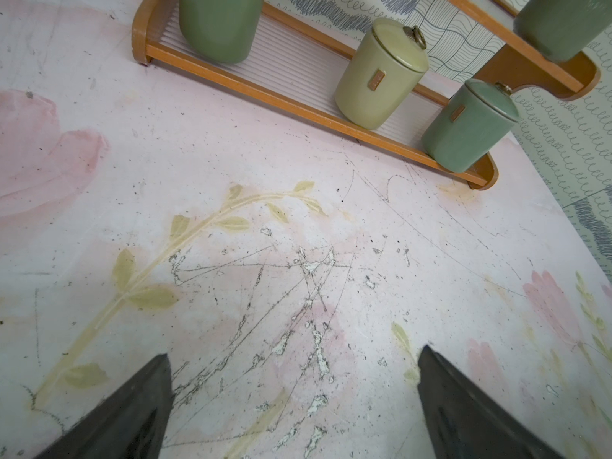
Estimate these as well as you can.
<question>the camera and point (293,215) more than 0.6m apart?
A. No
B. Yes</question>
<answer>A</answer>
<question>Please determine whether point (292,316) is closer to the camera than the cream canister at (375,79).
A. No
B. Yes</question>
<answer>B</answer>
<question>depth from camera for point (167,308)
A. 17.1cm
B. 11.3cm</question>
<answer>A</answer>
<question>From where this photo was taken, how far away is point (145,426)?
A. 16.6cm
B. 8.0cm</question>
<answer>B</answer>
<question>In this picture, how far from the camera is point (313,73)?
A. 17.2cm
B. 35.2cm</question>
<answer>B</answer>
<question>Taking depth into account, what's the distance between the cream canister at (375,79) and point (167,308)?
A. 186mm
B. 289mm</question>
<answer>B</answer>
